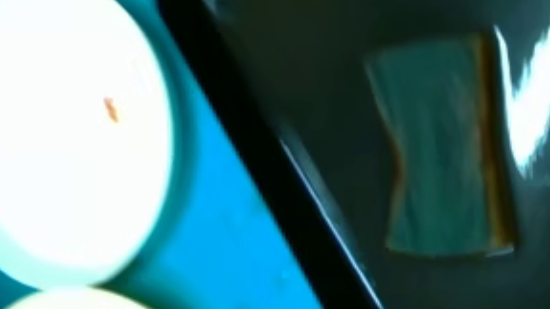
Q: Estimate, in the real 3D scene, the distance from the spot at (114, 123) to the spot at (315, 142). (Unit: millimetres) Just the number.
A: 133
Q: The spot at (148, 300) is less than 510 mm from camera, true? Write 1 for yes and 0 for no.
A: 1
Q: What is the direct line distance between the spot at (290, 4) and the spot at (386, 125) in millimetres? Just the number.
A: 81
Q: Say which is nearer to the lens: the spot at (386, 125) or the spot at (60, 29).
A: spot at (386, 125)
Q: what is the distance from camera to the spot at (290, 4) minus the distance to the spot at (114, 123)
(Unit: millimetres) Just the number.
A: -61
